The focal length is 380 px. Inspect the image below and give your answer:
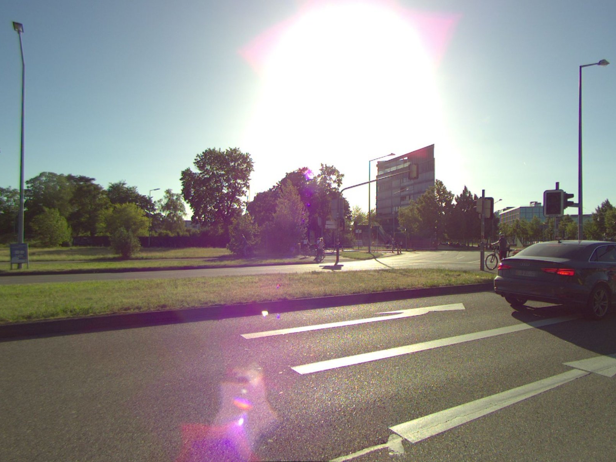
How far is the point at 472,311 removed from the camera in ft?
23.9

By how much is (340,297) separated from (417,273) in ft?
19.0

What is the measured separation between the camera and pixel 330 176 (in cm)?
7221

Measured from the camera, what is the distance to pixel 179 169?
249ft

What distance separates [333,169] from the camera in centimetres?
7201

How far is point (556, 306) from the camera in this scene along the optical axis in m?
6.84

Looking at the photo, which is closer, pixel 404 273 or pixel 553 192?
pixel 404 273

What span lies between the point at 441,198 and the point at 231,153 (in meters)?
42.6

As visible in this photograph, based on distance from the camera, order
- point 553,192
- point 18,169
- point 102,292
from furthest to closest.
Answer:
1. point 18,169
2. point 553,192
3. point 102,292

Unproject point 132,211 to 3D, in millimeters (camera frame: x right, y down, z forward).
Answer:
(-34496, -3715, 73469)

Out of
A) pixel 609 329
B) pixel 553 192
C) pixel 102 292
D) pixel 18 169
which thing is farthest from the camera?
pixel 18 169

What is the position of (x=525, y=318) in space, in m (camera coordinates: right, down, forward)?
(3.81, 1.48, 6.76)

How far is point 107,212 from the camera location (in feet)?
244

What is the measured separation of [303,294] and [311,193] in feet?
212

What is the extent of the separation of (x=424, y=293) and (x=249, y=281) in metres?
4.47

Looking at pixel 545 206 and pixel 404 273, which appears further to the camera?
pixel 545 206

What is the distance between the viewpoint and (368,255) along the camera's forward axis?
31630mm

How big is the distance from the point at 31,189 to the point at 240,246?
69950 millimetres

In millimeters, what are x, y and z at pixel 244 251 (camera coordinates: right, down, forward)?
(-4914, 1563, 29136)

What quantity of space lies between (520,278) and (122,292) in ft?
24.9

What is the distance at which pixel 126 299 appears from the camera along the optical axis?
266 inches

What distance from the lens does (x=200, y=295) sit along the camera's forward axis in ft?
24.0

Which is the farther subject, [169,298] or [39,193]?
[39,193]
